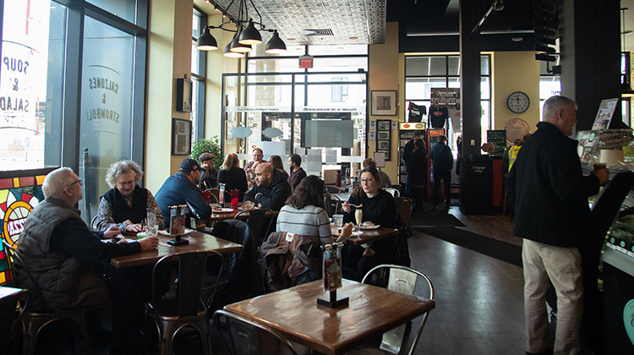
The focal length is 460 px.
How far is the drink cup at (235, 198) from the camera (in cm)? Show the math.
Endpoints: (234, 189), (234, 208)
Physical size: about 23.8 cm
Size in the image = 208 - 189 = 19 px
Distance = focal length * physical size / size in the image = 460 * 23.8 / 19 = 576.2 cm
